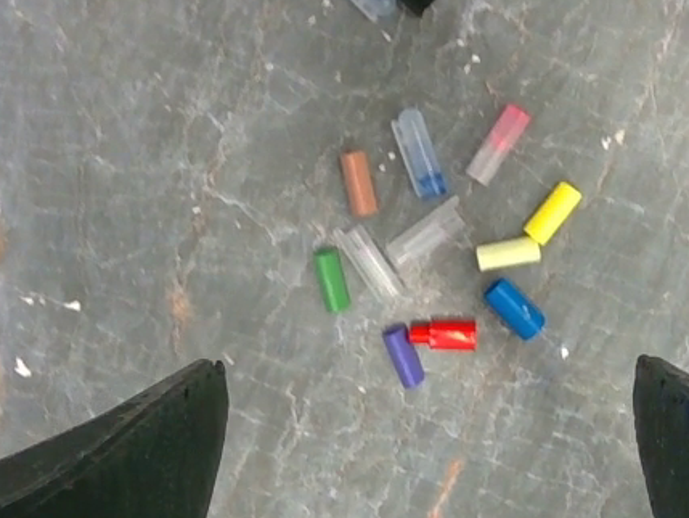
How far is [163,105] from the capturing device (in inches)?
14.08

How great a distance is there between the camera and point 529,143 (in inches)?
13.00

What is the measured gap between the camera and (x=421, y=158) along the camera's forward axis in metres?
0.33

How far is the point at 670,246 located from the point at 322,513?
233mm

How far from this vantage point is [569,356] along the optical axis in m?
0.34

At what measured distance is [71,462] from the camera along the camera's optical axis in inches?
3.68

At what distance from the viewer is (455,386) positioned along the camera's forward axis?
0.36 m

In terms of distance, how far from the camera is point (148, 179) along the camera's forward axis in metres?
0.36

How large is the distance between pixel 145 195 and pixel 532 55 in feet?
0.67

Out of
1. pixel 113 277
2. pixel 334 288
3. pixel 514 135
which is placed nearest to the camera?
pixel 514 135

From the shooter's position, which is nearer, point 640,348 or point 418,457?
point 640,348

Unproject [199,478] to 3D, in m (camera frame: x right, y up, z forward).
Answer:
(-0.027, -0.041, 0.133)

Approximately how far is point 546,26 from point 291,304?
0.18m

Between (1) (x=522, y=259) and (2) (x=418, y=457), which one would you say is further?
(2) (x=418, y=457)

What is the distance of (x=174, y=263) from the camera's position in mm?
370

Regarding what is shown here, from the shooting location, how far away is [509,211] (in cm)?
33.7

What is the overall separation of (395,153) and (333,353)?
0.11m

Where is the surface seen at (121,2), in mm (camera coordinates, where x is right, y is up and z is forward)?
(-105, 122, 352)

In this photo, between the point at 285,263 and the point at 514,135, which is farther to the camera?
the point at 285,263

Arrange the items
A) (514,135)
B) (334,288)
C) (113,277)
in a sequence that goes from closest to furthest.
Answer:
(514,135) → (334,288) → (113,277)

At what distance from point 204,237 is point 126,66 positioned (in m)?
0.09

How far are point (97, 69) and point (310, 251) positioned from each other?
136 mm

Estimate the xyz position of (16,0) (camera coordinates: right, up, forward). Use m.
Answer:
(-0.156, 0.124, 0.361)
